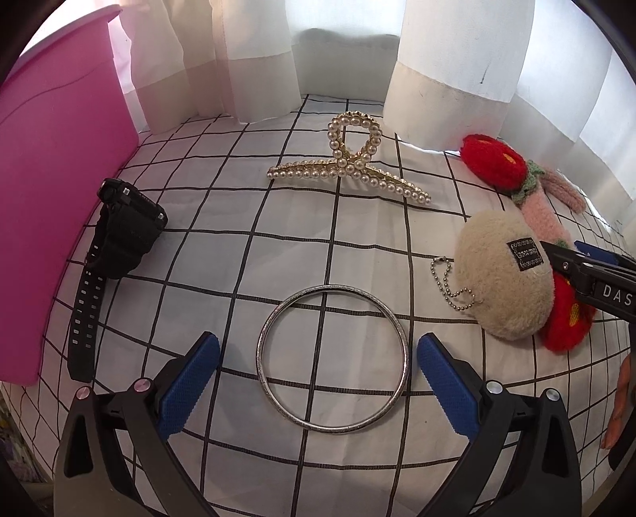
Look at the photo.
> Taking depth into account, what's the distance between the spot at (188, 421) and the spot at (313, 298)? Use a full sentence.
The 3D distance between the spot at (188, 421) and the spot at (313, 298) comes to 9.3 centimetres.
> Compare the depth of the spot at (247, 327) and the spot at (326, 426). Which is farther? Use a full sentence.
Seen from the camera, of the spot at (247, 327) and the spot at (326, 426) the further one is the spot at (247, 327).
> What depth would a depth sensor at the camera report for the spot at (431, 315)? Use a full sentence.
From where the picture was taken, the spot at (431, 315) is about 11.9 centimetres away.
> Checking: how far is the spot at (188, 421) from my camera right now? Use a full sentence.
From where the picture was taken, the spot at (188, 421) is about 9.2 centimetres away.
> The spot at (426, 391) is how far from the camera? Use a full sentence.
The distance between the camera and the spot at (426, 391) comes out to 10.0 centimetres.
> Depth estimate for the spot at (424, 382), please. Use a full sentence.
From the lens, the spot at (424, 382) is about 10.2 centimetres away.
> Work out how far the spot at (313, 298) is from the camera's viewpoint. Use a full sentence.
From the viewpoint of this photo, the spot at (313, 298) is 12.3 centimetres away.
